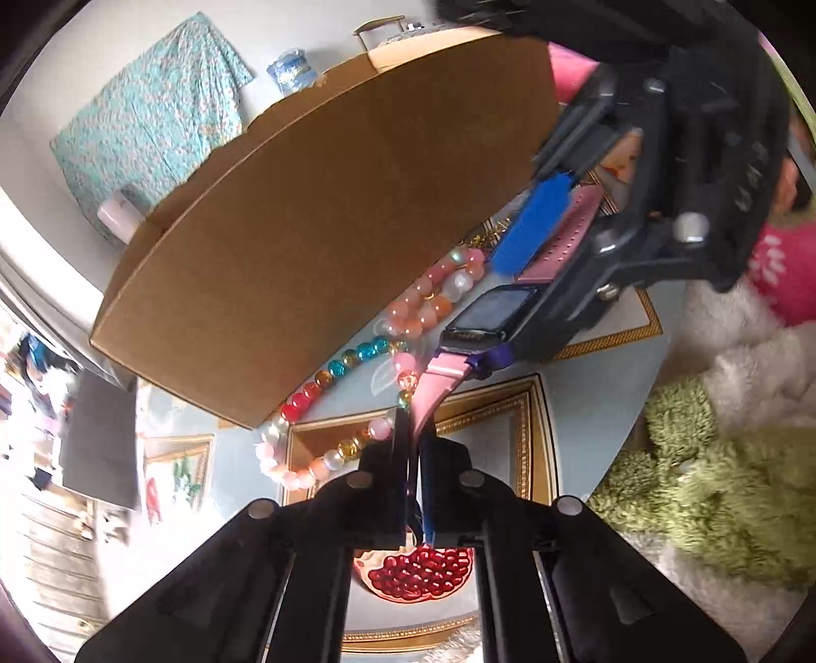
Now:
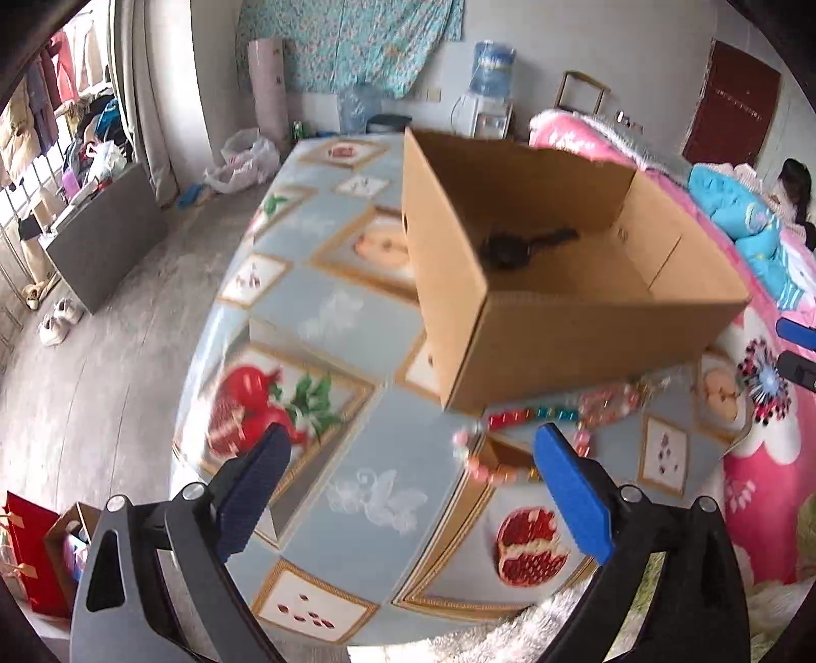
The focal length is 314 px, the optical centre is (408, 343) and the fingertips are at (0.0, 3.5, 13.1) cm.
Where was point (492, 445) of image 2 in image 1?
[301, 440]
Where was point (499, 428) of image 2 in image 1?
[301, 416]
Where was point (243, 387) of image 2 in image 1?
[152, 496]
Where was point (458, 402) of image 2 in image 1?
[253, 415]
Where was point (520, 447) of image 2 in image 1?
[334, 424]
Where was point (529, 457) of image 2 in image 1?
[346, 429]
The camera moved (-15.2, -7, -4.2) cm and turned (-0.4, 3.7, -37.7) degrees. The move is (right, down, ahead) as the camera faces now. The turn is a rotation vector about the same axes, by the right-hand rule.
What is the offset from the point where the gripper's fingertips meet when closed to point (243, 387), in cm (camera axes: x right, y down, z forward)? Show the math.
In image 1: (152, 496)
Lens distortion: too large to triangulate
Estimated depth: about 21.3 cm
Right of the camera: about -12.6 cm
Down from the camera: about 3.3 cm
Offset = (right, down, depth) - fingertips = (-12.6, 3.3, 21.3) - (0.0, 3.5, 13.1) = (-12.6, -0.2, 8.2) cm
Is that point where the fingertips would close? no
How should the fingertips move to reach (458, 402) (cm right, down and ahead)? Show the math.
In image 1: (253, 415)
Lens distortion: too large to triangulate
Estimated depth: about 20.4 cm
Right of the camera = (x - centre x) * depth / focal length = (458 - 408) * 20.4 / 314 = 3.2 cm
Down from the camera = (y - centre y) * depth / focal length = (402 - 343) * 20.4 / 314 = 3.8 cm
Offset = (right, down, depth) - fingertips = (3.2, 3.8, 20.4) - (0.0, 3.5, 13.1) = (3.2, 0.3, 7.3) cm
Is that point where the fingertips would close? no
